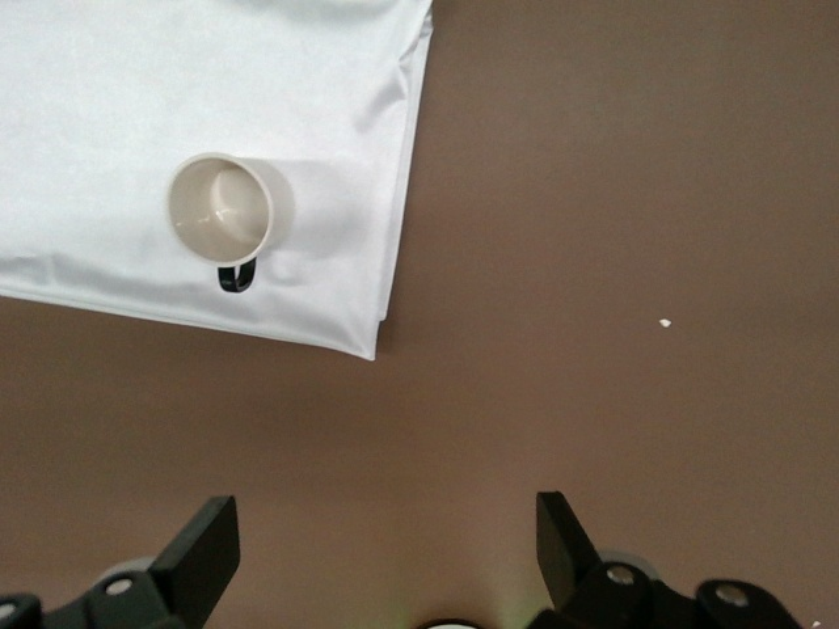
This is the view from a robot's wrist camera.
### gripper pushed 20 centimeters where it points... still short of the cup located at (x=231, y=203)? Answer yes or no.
yes

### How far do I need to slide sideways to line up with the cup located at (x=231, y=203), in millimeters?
179 millimeters left

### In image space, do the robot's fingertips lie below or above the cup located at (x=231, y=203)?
below

